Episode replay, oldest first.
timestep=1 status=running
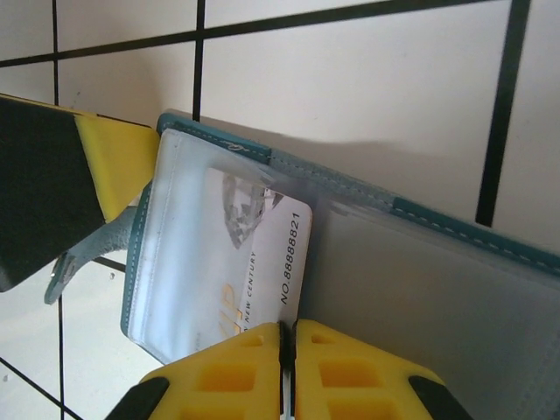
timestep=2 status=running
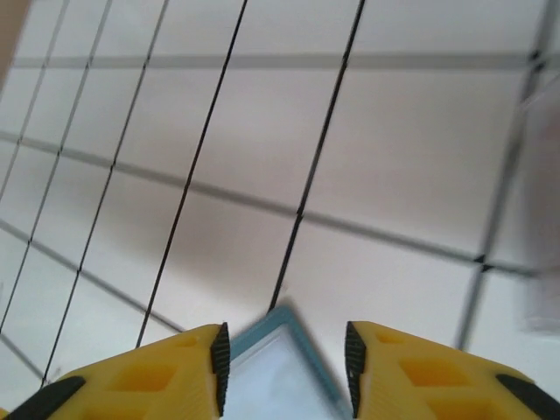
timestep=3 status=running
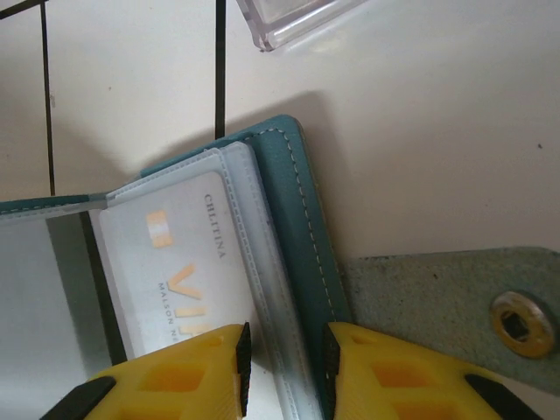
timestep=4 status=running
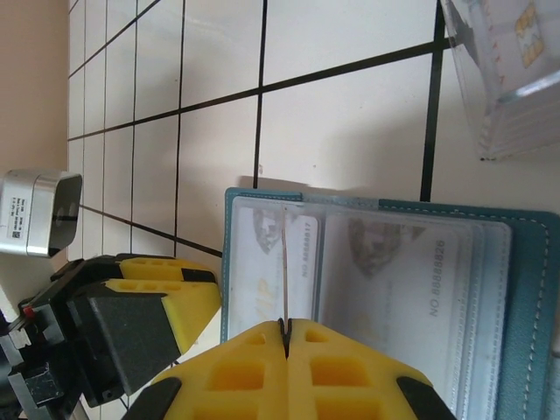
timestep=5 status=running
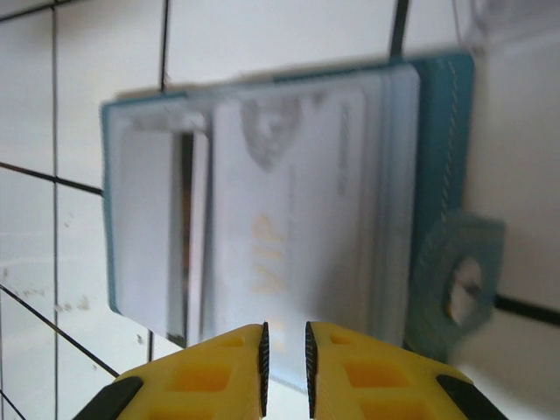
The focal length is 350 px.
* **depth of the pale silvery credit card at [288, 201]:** 11.7 cm
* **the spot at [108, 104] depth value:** 16.3 cm
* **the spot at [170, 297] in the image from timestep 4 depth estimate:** 18.1 cm
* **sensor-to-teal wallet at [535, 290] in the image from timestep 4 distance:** 10.0 cm
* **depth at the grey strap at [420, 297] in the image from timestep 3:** 8.3 cm
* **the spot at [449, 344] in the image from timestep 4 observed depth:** 11.8 cm
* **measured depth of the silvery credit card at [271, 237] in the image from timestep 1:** 10.4 cm
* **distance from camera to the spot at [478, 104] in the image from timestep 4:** 11.1 cm
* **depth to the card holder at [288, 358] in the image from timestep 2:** 19.7 cm
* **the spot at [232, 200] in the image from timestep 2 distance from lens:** 23.8 cm
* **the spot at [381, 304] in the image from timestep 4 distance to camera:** 13.8 cm
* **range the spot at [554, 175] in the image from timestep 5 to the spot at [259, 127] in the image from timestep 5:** 8.5 cm
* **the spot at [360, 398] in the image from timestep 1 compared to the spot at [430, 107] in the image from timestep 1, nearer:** the spot at [360, 398] in the image from timestep 1
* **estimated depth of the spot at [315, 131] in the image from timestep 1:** 10.8 cm
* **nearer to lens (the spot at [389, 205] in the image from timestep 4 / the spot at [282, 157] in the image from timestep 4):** the spot at [389, 205] in the image from timestep 4
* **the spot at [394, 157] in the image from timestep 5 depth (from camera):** 9.6 cm
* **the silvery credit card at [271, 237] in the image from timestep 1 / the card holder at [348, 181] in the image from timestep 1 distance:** 2.8 cm
